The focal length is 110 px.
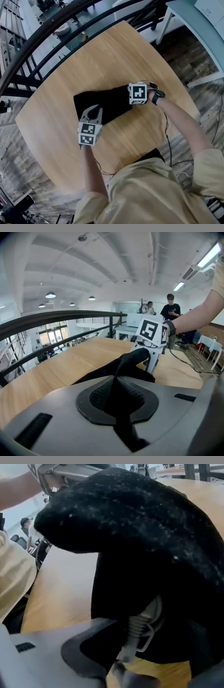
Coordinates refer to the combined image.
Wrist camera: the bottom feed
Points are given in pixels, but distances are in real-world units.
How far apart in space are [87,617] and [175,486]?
0.579 m

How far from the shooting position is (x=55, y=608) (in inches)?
9.09

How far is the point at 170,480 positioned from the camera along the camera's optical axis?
1.394 ft

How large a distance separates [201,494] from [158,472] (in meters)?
1.560

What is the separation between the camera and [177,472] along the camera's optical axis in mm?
742

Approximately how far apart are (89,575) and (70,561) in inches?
4.58

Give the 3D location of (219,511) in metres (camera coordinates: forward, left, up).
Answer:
(0.133, -0.225, 0.141)

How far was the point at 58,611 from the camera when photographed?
0.219 meters

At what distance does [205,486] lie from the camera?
223mm

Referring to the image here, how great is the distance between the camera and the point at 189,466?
0.373 meters

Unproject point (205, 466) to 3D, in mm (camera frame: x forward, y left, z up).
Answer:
(259, -441, 597)

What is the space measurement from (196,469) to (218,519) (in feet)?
2.320

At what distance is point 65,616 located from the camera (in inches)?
7.89

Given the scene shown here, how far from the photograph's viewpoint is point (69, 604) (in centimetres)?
21.4
